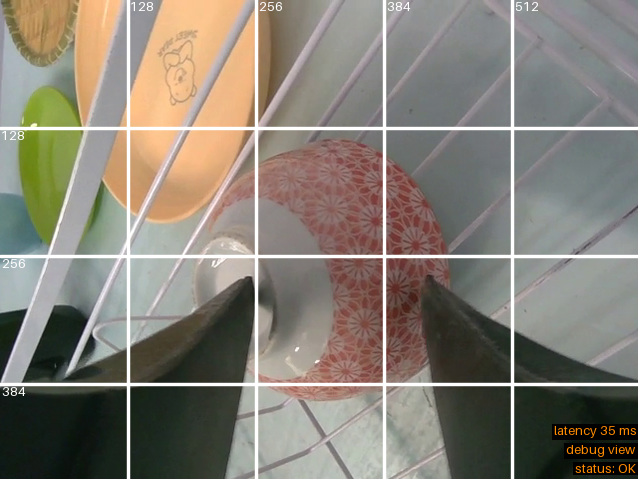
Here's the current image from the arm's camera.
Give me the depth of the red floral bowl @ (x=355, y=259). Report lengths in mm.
~138 mm
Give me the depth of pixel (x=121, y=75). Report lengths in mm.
~137 mm
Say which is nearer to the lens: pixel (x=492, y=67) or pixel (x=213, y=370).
pixel (x=213, y=370)
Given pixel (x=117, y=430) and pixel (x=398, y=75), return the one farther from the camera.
pixel (x=398, y=75)
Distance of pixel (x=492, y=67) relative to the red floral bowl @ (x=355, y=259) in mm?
~99 mm
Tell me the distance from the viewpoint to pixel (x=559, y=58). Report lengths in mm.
~152 mm
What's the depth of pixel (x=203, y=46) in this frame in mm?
~269 mm
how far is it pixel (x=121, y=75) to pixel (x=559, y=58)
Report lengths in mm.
~152 mm
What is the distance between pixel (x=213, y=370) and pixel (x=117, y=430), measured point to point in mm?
~40 mm
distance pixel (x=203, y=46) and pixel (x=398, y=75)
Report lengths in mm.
~139 mm
